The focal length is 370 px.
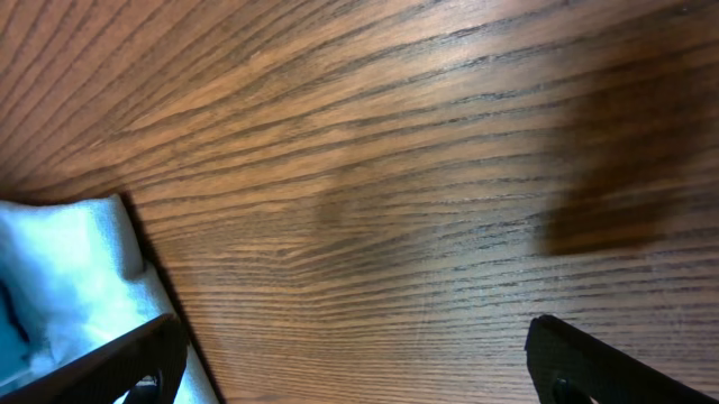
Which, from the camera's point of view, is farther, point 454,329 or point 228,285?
point 228,285

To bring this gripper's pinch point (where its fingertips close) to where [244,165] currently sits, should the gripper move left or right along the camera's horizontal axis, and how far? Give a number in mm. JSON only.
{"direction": "left", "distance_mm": 45}

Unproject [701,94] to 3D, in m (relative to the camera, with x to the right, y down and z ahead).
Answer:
(0.078, -0.024, 0.081)

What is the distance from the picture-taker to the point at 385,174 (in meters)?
0.122

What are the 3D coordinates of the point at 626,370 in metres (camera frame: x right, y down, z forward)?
(0.047, 0.030, 0.063)

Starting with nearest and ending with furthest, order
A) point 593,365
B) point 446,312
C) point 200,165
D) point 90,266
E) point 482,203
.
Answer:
1. point 593,365
2. point 482,203
3. point 446,312
4. point 200,165
5. point 90,266

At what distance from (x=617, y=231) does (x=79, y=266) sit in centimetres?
26.6

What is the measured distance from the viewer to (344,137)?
0.123 meters

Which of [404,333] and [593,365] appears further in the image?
[404,333]

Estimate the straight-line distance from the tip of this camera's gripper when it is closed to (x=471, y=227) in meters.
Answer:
0.051

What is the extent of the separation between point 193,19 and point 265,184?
64 mm

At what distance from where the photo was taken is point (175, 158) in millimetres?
162

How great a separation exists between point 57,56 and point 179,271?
0.384 ft

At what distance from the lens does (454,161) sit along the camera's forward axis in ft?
0.363

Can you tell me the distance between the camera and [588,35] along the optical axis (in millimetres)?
85

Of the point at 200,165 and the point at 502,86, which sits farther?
the point at 200,165

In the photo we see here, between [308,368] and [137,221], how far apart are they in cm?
12.0

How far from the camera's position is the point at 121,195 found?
0.192 meters

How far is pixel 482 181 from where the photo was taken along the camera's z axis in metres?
0.110

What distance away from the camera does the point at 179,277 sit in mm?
200

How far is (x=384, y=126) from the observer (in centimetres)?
11.5

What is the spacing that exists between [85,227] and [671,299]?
255mm

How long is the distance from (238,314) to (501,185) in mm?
149

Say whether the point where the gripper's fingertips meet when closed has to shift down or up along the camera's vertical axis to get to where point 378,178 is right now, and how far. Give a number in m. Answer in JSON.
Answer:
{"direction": "up", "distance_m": 0.042}

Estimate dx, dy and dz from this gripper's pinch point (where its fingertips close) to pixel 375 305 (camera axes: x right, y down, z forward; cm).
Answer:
(0.8, 0.8, 5.3)

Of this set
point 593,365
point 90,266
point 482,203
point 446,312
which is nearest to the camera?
point 593,365

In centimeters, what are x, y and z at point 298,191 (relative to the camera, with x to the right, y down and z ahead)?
(-2.2, -0.4, 14.0)
